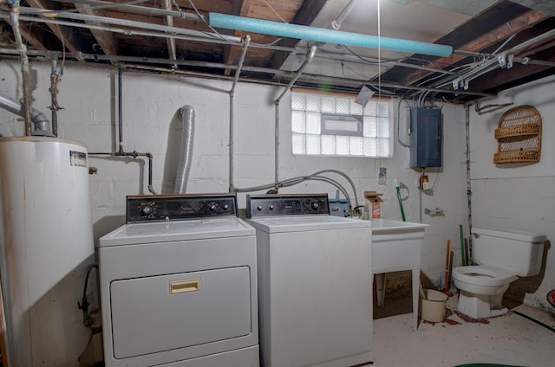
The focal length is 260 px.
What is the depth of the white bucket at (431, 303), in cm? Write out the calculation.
Edge pixels: (433, 289), (433, 322)
True span ≈ 29.4 cm
Span in the image = 322 − 289 = 33 px
Distance = focal length × true span ÷ span in the image = 260 × 29.4 ÷ 33 = 231.6 cm
